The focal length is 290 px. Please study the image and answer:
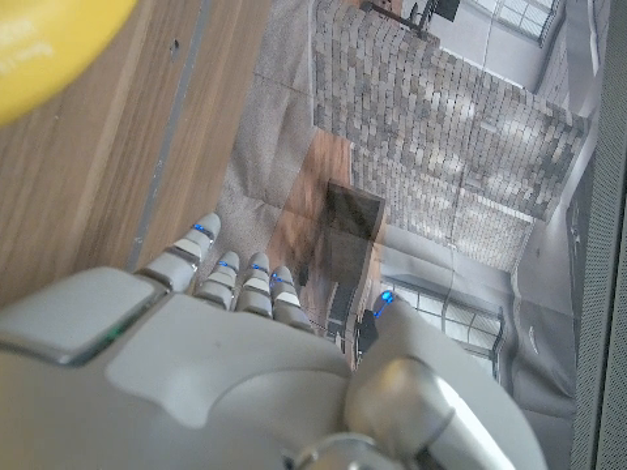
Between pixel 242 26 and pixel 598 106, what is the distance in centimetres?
88.7

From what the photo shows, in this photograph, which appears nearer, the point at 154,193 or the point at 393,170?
the point at 154,193

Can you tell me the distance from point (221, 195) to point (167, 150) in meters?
0.27

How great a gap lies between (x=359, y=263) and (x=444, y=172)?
268mm

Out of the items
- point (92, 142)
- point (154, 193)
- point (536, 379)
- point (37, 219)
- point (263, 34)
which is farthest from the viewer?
point (536, 379)

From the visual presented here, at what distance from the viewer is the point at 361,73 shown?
62.4 centimetres

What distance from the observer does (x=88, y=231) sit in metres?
0.17

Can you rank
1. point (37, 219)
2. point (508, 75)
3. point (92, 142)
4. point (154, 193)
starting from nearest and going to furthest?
point (37, 219)
point (92, 142)
point (154, 193)
point (508, 75)

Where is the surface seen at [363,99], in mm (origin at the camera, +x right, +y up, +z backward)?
(105, 261, -614)

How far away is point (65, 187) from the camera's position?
14.6cm

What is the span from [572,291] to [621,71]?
1476mm

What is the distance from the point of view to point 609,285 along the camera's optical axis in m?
1.26

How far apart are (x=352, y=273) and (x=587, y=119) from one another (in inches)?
27.89

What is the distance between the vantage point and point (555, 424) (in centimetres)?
60.8

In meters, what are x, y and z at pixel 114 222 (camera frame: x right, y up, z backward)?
(-0.140, 0.008, -0.201)

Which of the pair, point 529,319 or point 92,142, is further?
point 529,319

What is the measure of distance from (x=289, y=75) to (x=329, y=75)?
0.09 m

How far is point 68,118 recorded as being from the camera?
0.14m

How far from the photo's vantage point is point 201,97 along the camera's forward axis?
313 millimetres

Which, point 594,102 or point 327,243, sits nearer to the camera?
point 327,243

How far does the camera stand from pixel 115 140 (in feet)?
0.59

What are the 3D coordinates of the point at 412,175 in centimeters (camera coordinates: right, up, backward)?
(20.8, 11.5, -61.6)

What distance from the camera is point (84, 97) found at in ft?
0.48
